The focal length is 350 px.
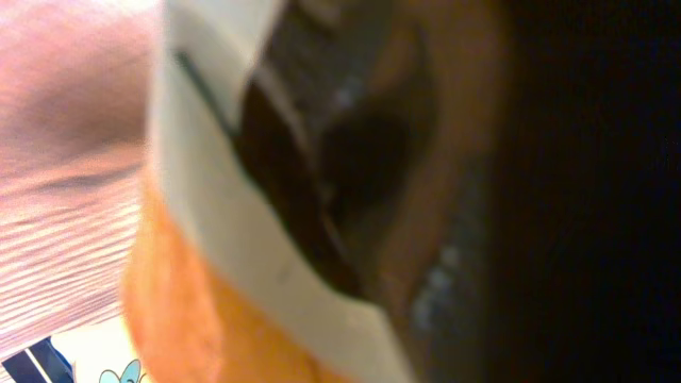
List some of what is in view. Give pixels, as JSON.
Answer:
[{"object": "snack packet", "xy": [265, 245]}]

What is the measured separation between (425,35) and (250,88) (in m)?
0.075

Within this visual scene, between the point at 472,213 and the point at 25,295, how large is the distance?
23.0 centimetres

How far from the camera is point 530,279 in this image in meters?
0.130

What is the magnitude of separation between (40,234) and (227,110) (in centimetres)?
12.8

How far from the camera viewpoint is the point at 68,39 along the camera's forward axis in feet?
0.489

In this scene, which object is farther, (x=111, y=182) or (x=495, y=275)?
(x=111, y=182)

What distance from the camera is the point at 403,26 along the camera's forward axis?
14.1 centimetres

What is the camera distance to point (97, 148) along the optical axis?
0.552 ft

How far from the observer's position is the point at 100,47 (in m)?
0.154

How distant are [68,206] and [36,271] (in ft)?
0.134

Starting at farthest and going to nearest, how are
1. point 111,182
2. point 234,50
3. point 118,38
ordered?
point 111,182
point 118,38
point 234,50

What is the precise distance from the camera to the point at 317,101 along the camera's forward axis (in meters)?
0.140

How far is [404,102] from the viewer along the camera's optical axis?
0.484ft

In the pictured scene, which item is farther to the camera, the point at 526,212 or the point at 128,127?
the point at 128,127

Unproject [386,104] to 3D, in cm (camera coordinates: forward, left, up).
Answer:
(14.6, -1.9, 3.7)

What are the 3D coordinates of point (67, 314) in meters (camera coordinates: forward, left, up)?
(0.193, 0.155, -0.069)

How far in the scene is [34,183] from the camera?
164mm
